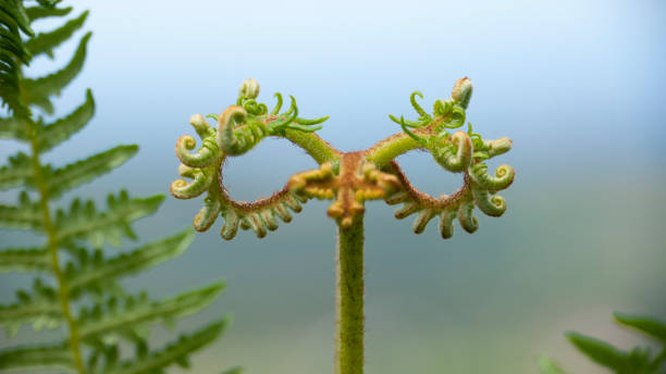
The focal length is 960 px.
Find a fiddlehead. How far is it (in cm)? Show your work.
Location: (239, 142)
Endpoints: (194, 225), (292, 97)
Apparent size = √((292 − 194)² + (225 − 97)²) = 161 px
Physical size ≈ 3.0 cm
Distance = focal length × physical size / apparent size = 960 × 3.0 / 161 = 17.9 cm
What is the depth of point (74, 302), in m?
0.121
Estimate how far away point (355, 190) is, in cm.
14.8
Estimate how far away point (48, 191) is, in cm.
12.0
